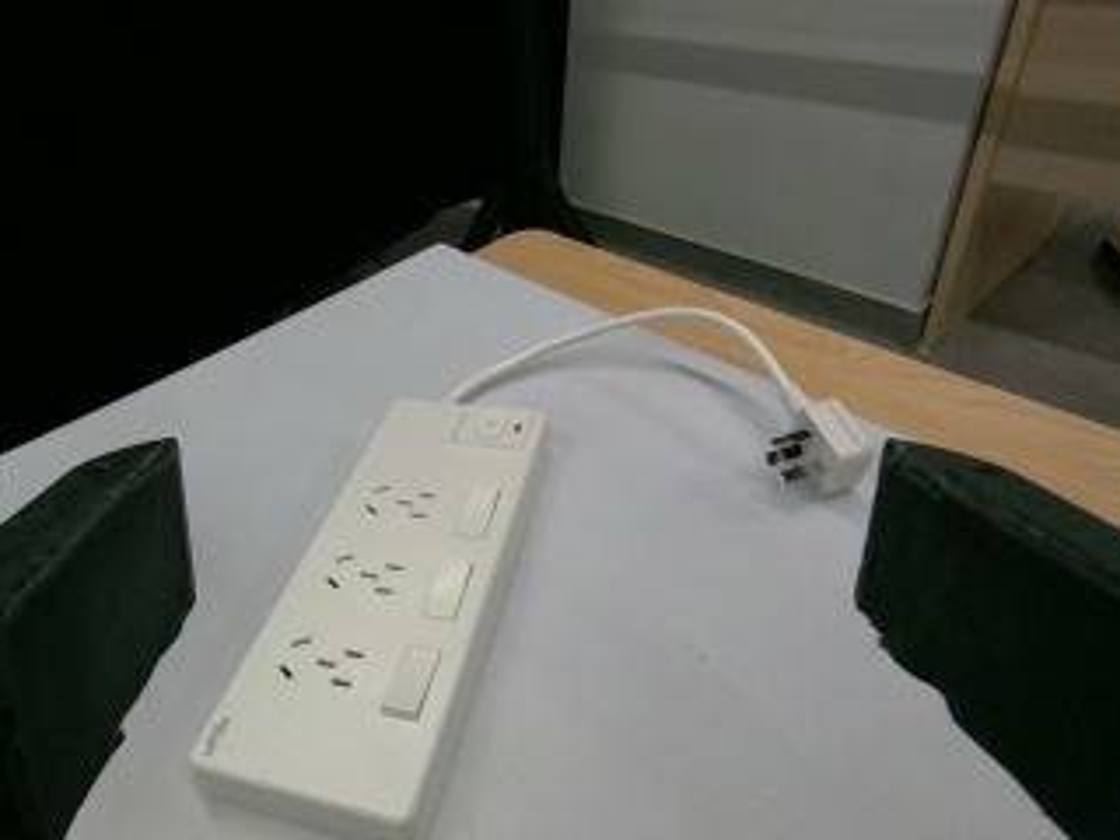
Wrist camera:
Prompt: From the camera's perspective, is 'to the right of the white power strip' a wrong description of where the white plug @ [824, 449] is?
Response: no

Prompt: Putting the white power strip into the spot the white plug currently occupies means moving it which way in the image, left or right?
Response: right

